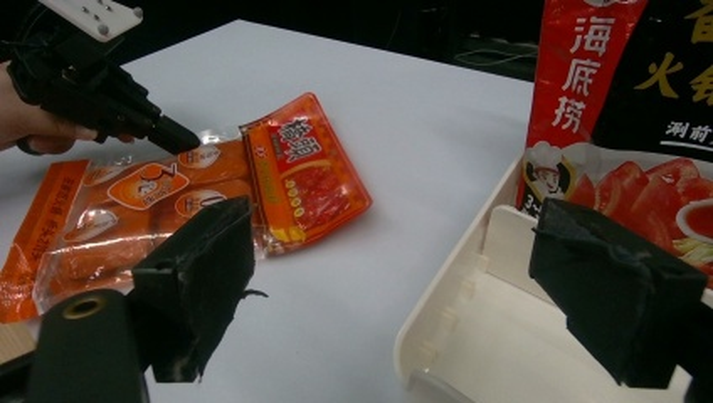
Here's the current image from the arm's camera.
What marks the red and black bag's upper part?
Chinese characters
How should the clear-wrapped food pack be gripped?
Gently, without crushing or piercing it
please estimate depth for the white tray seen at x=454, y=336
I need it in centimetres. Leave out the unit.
21.1
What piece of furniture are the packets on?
Table
